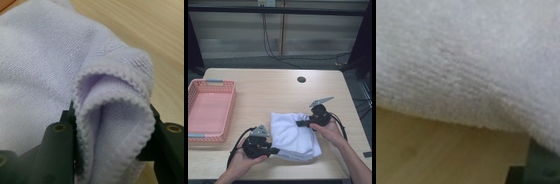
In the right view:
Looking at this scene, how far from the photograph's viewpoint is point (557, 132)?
0.281 feet

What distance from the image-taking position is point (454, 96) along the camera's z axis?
9.4 centimetres

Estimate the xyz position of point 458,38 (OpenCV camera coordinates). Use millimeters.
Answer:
(-2, -12, 91)

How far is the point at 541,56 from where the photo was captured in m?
0.088

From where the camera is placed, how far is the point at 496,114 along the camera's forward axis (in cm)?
9.4

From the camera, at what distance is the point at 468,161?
0.571 ft

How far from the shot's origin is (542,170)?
0.079 metres

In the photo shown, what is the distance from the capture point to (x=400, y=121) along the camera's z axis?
183 millimetres

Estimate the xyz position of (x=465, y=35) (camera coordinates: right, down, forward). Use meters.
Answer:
(0.000, -0.013, 0.091)

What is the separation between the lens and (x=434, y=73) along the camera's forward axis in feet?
0.305

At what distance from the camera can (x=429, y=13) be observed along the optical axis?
0.096 m
